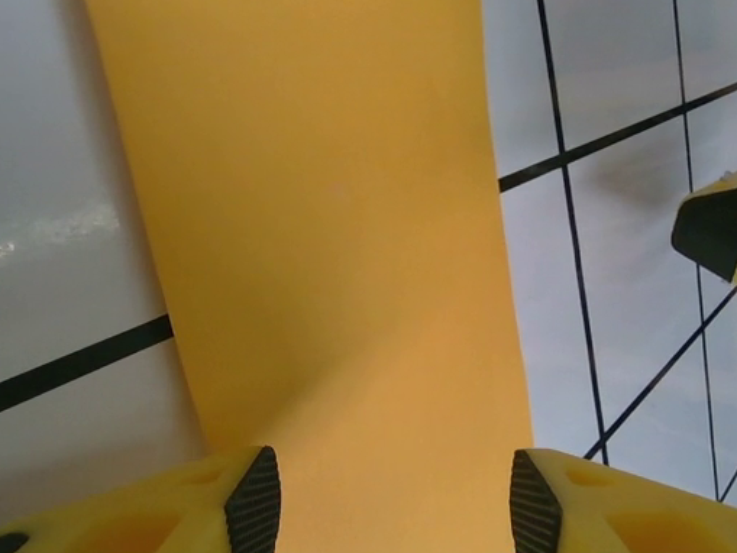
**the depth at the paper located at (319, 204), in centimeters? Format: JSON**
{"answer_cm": 11}

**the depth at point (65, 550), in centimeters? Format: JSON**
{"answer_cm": 6}

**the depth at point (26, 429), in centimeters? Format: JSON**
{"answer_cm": 8}

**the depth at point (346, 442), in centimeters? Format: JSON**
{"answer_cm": 12}

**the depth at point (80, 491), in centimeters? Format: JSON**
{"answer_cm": 9}

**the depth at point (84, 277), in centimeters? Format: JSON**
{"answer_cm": 9}

